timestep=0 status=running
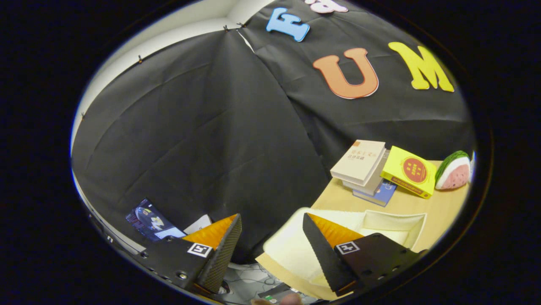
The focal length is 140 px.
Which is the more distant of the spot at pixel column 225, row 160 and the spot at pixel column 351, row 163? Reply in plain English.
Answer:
The spot at pixel column 225, row 160 is farther.
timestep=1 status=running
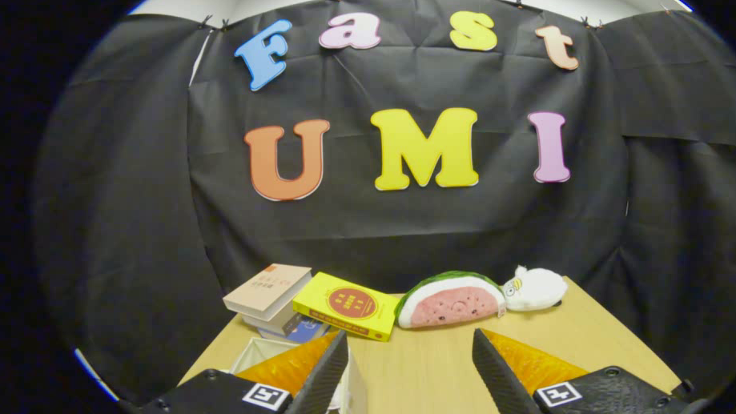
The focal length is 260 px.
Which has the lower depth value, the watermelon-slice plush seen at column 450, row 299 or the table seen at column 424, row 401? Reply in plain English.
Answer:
The table is nearer.
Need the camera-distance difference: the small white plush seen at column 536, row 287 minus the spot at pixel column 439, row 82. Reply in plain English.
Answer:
Close to -213 millimeters.
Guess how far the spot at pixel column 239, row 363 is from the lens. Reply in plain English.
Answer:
It's roughly 330 millimeters from the lens.
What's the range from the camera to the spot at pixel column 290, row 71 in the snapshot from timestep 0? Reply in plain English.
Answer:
Its depth is about 687 millimeters.
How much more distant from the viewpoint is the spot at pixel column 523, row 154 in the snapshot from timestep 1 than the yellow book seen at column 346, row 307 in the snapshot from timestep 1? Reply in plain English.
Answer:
Roughly 151 millimeters.
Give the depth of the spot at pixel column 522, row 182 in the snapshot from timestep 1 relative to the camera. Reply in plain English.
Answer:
Depth: 780 millimeters.
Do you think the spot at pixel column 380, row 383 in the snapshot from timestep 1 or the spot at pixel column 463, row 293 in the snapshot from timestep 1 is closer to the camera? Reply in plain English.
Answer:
Going with the spot at pixel column 380, row 383 in the snapshot from timestep 1.
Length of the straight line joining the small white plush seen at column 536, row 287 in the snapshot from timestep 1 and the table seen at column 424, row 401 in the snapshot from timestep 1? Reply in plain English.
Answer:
Looks like 451 millimeters.
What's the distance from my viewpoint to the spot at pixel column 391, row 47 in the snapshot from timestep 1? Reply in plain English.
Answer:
That's 754 millimeters.
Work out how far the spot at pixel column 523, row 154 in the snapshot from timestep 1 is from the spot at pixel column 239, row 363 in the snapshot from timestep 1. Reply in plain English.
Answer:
1035 millimeters
